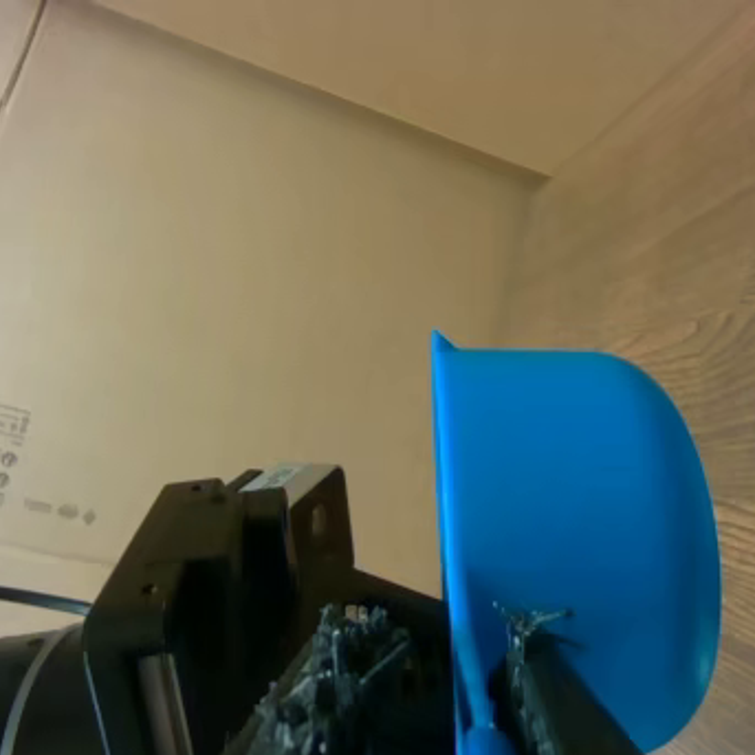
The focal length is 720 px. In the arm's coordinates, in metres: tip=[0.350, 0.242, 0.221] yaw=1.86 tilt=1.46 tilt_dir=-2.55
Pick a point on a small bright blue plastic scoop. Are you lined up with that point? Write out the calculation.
Small bright blue plastic scoop: pixel (597, 529)
Going straight down, the gripper lands: right of the picture
Offset right in the picture ≈ 0.008 m, ignoring height (the point only appears left of the landing spot because of the viewpoint)
Offset up in the picture ≈ 0.022 m
Picture right, in the arm's axes = (cos(yaw), sin(yaw)) = (cos(1.86), sin(1.86)) = (-0.285, 0.958)
Picture up, in the arm's axes = (-sin(yaw), cos(yaw)) = (-0.958, -0.285)
Move = offset right × picture right + offset up × picture up = 0.008 × (-0.285, 0.958) + 0.022 × (-0.958, -0.285) = (-0.023, 0.001) m
Target = tip + move = (0.350, 0.242) + (-0.023, 0.001) = (0.327, 0.243) m
Length of the move = √((-0.023)² + 0.001²) = 0.023 m
Lined up (within 0.02 m)? 0.023 ≥ 0.02, so no
